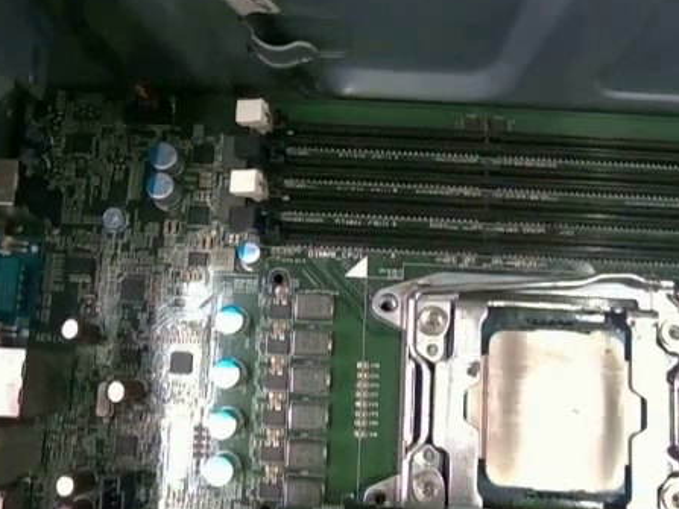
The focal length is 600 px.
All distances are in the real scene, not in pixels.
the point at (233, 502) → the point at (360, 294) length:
7.0 cm.
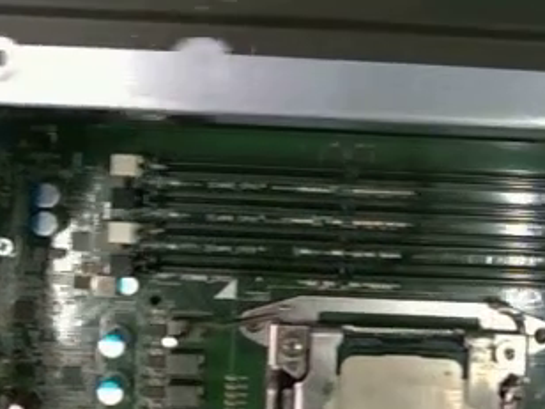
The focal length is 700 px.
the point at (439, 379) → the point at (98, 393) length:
10.9 cm.
